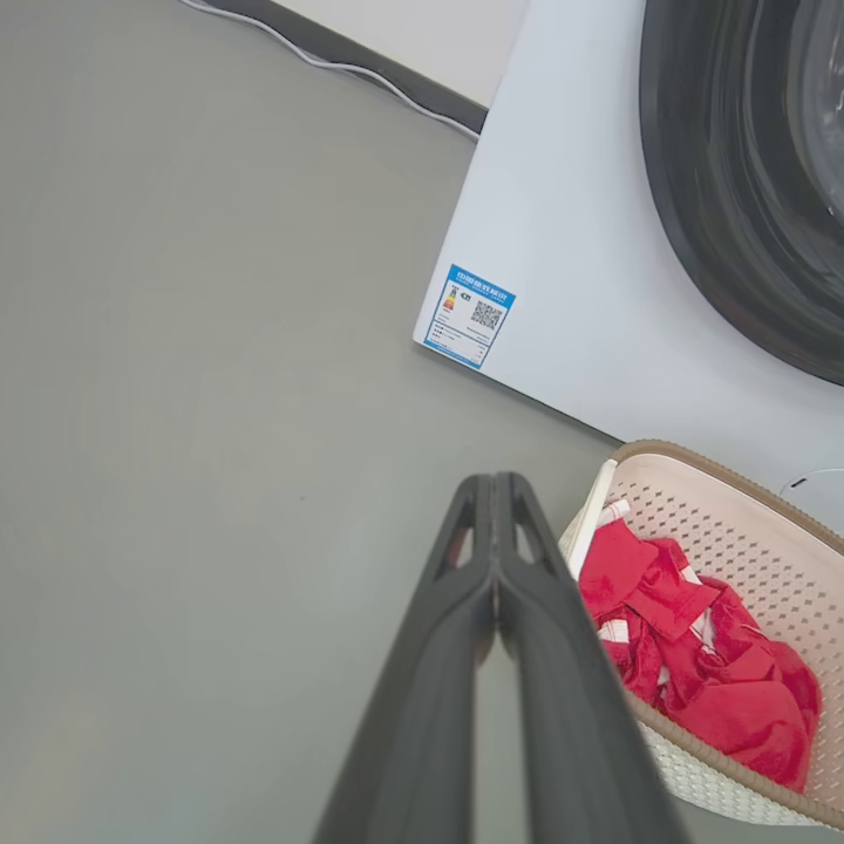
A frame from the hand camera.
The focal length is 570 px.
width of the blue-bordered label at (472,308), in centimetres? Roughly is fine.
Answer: approximately 7 cm
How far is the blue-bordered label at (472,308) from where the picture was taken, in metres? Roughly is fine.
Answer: approximately 0.58 m
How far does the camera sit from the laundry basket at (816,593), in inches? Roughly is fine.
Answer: approximately 20 in
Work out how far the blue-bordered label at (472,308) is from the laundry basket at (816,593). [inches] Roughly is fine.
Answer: approximately 17 in
